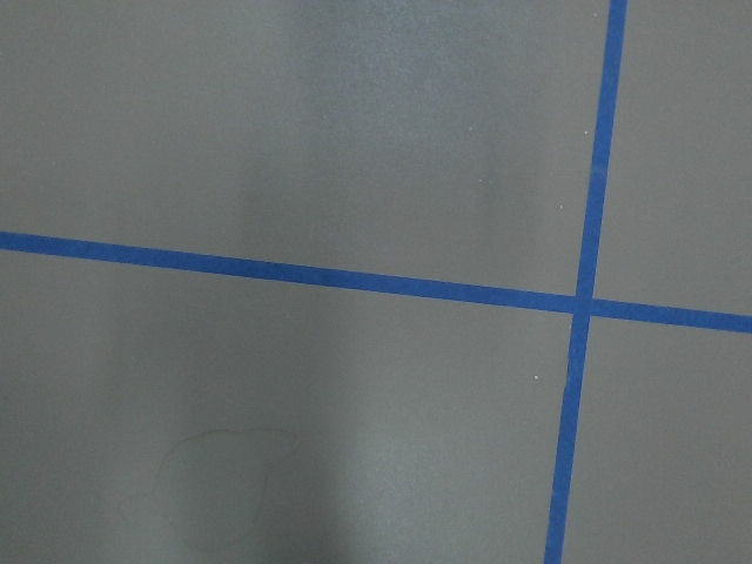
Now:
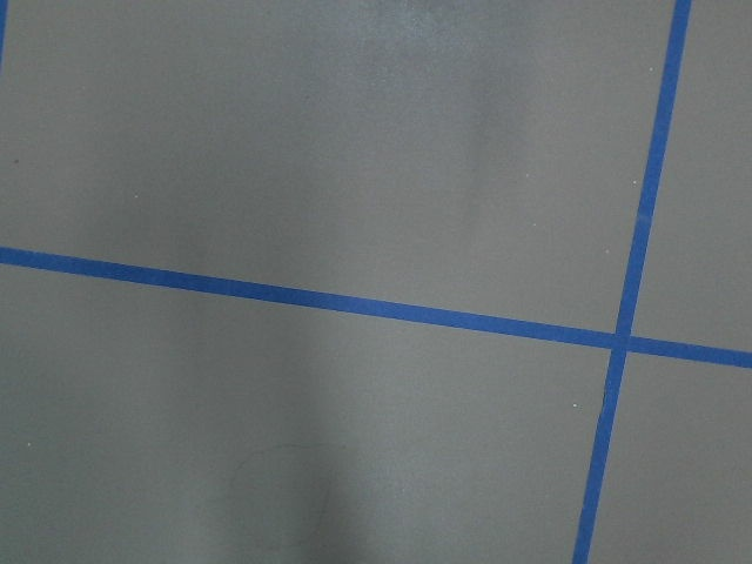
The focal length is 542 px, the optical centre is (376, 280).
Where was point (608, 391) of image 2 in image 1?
[572, 360]
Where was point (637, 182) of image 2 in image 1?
[588, 133]
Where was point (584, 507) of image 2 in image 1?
[555, 492]
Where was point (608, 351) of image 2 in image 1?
[570, 316]
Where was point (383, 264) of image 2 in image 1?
[321, 227]
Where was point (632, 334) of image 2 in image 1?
[594, 296]
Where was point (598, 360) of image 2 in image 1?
[561, 325]
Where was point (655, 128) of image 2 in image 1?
[603, 76]
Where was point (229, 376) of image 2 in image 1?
[155, 354]
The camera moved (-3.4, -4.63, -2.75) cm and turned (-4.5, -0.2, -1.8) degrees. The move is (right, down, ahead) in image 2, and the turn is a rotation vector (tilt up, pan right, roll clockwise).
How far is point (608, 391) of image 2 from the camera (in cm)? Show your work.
Match in image 1: (572, 360)
Lens distortion: small
Without the rotation = (572, 360) rotated by (4.5, 0.2, 1.8) degrees = (570, 323)
Parallax in y = 323 − 391 = -68 px
Pixels from centre = 323 − 280 = 43 px
Depth = (focal length × move down − pixels from centre × move ahead) / parallax = (542 × (-4.63) − 43 × (-2.75)) / (-68) = (-2509.46 − (-118.25)) / (-68) = -2391.21 / (-68) = 35.2 cm
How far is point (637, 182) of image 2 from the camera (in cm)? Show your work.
Match in image 1: (588, 133)
Lens distortion: small
Without the rotation = (588, 133) rotated by (4.5, 0.2, 1.8) degrees = (601, 93)
Parallax in y = 93 − 182 = -89 px
Pixels from centre = 93 − 280 = -187 px
Depth = (focal length × move down − pixels from centre × move ahead) / parallax = (542 × (-4.63) − (-187) × (-2.75)) / (-89) = (-2509.46 − 514.25) / (-89) = -3023.71 / (-89) = 34.0 cm
